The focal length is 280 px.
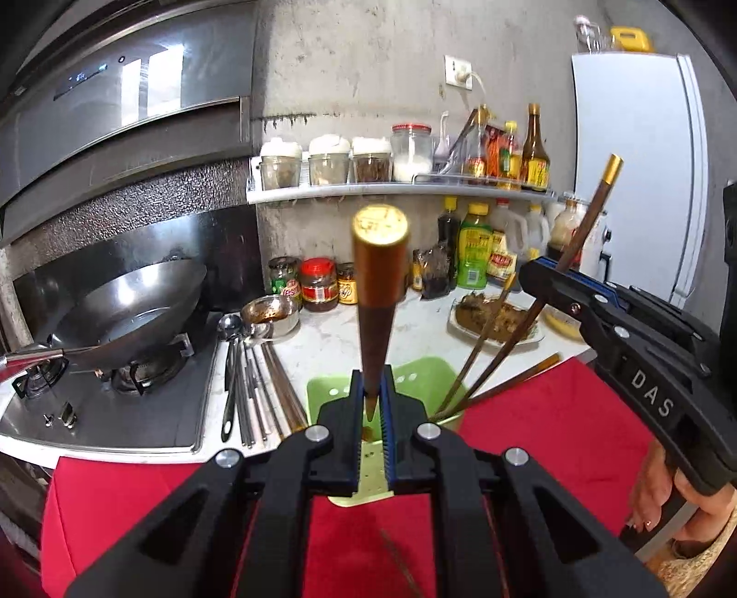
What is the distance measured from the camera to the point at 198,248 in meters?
0.566

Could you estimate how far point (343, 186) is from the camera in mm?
489

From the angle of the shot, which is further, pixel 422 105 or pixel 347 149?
pixel 422 105

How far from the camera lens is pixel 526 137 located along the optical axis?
661mm

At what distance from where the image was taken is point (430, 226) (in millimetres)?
722

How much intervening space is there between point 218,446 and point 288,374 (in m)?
0.182

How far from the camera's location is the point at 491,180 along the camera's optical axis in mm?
595

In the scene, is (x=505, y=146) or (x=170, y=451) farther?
(x=505, y=146)

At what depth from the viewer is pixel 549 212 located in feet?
2.266

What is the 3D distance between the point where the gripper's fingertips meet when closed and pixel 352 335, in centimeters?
45.2

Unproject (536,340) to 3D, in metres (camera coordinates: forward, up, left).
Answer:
(0.493, -0.061, -0.336)

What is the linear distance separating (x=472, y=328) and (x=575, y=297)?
0.451m

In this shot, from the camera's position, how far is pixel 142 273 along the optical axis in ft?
1.666

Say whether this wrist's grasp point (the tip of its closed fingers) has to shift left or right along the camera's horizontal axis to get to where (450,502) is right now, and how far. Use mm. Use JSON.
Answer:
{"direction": "right", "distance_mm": 19}

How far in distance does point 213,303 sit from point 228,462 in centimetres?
67.5

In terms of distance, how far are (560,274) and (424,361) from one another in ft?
0.631

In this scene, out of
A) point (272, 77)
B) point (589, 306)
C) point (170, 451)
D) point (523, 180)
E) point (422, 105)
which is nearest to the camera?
point (589, 306)

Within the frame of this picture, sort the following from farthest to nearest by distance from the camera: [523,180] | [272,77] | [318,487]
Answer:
1. [523,180]
2. [272,77]
3. [318,487]

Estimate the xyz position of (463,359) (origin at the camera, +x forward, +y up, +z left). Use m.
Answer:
(0.500, -0.091, -0.178)

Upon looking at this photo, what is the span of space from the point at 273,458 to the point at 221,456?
15mm

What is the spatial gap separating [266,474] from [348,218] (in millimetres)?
647

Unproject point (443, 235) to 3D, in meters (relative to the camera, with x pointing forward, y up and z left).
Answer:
(0.708, 0.196, -0.198)

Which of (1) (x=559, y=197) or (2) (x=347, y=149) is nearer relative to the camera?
(2) (x=347, y=149)

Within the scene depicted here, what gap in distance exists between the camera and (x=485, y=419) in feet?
1.195

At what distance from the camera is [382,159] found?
0.517 metres

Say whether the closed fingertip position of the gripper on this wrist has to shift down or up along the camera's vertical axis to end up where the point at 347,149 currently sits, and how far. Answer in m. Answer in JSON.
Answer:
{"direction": "up", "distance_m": 0.346}

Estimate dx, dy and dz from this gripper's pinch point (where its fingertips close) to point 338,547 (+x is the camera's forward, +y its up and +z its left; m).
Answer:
(0.084, -0.208, 0.030)
